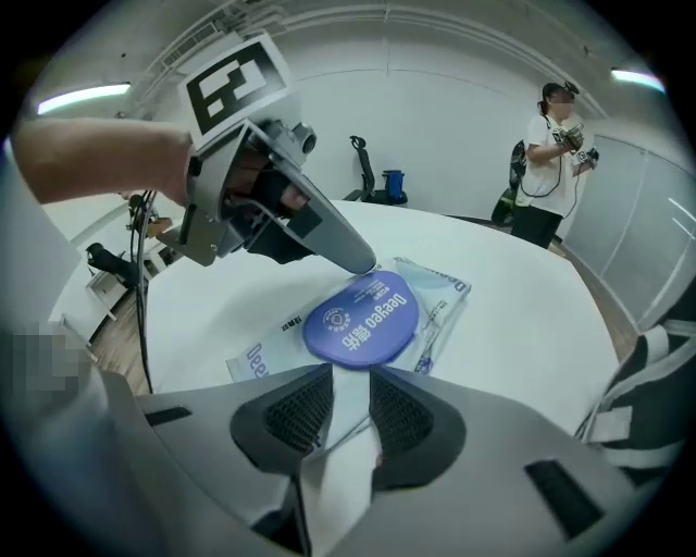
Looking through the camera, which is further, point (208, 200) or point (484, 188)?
point (484, 188)

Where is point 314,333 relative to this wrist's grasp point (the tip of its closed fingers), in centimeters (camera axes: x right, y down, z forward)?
(-2.0, -1.3, 2.2)

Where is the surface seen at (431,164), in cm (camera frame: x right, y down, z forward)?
(117.9, -169.0, 188.3)

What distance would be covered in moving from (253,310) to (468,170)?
119.78 inches

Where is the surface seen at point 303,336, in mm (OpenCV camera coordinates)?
(-37, 44, 130)

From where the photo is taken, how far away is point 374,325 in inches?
5.01

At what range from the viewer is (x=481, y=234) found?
296 mm

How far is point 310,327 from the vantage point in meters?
0.132

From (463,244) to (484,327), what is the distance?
0.192 metres

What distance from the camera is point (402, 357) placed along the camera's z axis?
0.385ft

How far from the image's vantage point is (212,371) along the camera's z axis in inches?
5.31

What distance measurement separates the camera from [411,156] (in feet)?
6.058

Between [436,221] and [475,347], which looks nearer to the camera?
[475,347]

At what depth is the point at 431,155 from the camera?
1796 mm

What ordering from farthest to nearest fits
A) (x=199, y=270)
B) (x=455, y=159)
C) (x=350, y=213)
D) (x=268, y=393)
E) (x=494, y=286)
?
(x=455, y=159), (x=350, y=213), (x=199, y=270), (x=494, y=286), (x=268, y=393)

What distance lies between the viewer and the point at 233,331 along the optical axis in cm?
17.3

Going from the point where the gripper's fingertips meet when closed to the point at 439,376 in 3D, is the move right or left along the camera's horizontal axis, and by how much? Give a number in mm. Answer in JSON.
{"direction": "right", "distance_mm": 80}

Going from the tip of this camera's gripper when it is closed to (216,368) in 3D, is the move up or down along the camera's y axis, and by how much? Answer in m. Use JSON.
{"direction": "down", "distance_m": 0.039}

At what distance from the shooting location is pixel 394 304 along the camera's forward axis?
0.460 feet

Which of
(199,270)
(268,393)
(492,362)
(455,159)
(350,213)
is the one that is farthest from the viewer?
(455,159)

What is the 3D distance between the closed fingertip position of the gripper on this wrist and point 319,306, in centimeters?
5.7

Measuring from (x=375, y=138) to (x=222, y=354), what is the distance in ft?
8.596

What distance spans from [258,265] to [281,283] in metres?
0.083

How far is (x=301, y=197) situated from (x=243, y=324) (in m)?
0.168

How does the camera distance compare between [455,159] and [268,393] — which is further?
[455,159]

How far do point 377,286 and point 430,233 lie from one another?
0.226 metres

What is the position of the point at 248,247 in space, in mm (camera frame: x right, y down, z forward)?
(-98, -36, 145)
